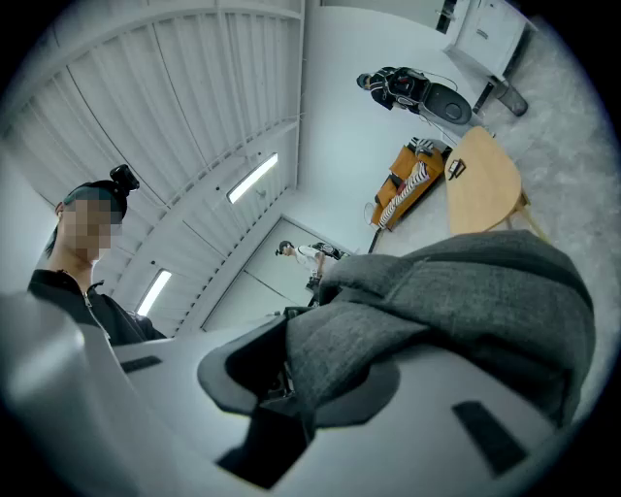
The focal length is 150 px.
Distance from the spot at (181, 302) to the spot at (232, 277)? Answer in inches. About 44.1 in
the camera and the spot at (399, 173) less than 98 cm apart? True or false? False
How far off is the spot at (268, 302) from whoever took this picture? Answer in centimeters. About 295.5 cm
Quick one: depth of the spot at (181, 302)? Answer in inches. About 83.9 in
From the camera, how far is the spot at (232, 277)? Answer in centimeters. About 291.3 cm
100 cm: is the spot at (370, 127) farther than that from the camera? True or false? True
